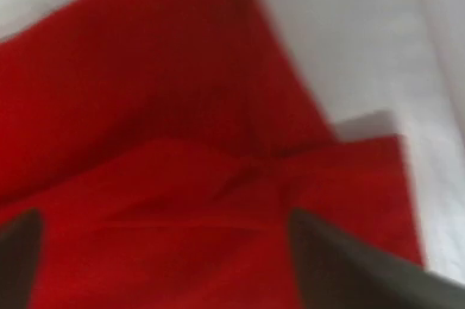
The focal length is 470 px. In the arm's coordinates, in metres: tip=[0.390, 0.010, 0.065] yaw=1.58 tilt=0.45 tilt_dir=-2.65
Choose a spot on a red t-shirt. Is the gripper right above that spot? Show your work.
Red t-shirt: pixel (140, 109)
Spot straight below the gripper: (192, 142)
Offset right in the image ≈ -0.022 m
Offset up in the image ≈ 0.012 m
Image right, in the arm's axes = (cos(yaw), sin(yaw)) = (cos(1.58), sin(1.58)) = (-0.009, 1.000)
Image up, in the arm's axes = (-sin(yaw), cos(yaw)) = (-1.000, -0.009)
Move = offset right × image right + offset up × image up = -0.022 × (-0.009, 1.000) + 0.012 × (-1.000, -0.009) = (-0.012, -0.022) m
Target = tip + move = (0.390, 0.010) + (-0.012, -0.022) = (0.378, -0.012) m
Length of the move = √((-0.012)² + (-0.022)²) = 0.025 m
Lined up (within 0.02 m)? 0.025 ≥ 0.02, so no
